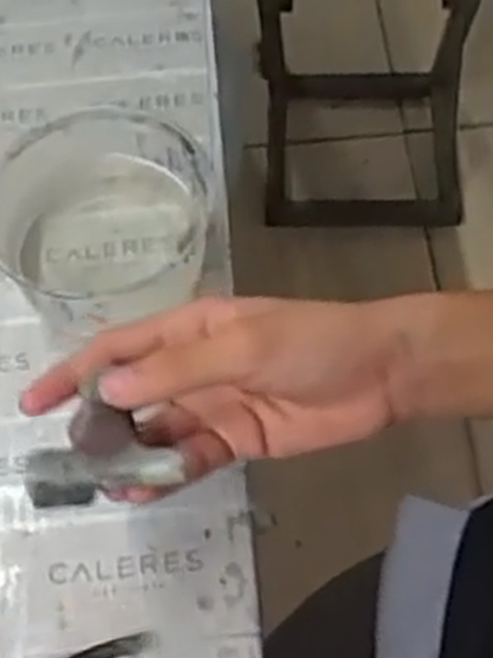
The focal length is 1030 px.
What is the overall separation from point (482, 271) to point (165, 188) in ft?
3.496

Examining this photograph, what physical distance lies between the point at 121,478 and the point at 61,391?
0.053 m

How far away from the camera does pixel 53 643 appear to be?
0.467 meters

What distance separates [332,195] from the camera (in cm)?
158.3

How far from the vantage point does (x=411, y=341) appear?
17.64 inches

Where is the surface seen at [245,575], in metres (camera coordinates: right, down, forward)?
(-0.001, 0.111, 0.479)

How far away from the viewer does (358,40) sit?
1892 mm

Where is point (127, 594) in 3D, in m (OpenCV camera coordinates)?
(-0.054, 0.119, 0.476)

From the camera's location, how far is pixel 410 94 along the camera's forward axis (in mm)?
1716

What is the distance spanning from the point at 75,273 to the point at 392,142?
1.187 m

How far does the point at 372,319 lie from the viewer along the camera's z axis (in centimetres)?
44.2

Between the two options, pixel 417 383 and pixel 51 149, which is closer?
pixel 417 383

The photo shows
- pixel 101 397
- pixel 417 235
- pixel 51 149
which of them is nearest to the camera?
pixel 101 397

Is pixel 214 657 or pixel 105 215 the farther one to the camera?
pixel 105 215

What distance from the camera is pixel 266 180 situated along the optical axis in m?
1.608

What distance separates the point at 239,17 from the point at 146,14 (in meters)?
1.174

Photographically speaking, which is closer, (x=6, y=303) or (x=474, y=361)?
(x=474, y=361)

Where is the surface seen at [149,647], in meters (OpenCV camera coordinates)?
(-0.043, 0.138, 0.464)

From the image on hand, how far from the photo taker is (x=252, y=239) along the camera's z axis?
1.564 meters

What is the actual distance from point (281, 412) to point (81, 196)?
0.631 feet

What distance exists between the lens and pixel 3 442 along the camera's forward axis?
1.688ft

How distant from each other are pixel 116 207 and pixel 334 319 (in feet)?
0.593

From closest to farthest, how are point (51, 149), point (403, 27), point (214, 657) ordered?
point (214, 657) → point (51, 149) → point (403, 27)
